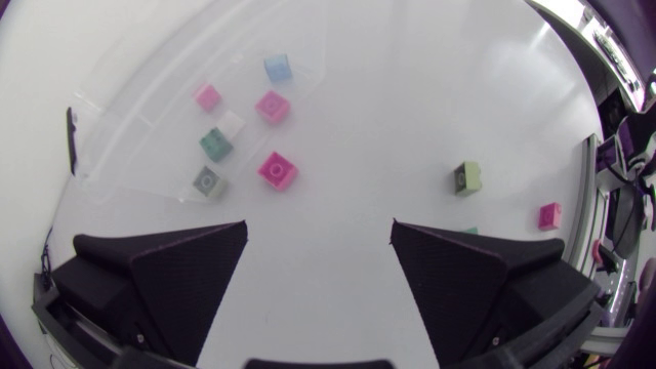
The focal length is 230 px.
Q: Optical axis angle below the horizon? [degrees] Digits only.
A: 75
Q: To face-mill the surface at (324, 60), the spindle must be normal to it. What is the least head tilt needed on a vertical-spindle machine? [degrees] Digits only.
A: 0
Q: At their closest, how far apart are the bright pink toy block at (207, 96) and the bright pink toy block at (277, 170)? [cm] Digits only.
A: 13.7
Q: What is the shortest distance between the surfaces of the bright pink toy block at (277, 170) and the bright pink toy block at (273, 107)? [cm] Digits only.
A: 3.8
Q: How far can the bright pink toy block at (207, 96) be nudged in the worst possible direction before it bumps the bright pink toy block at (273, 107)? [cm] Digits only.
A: 8.1
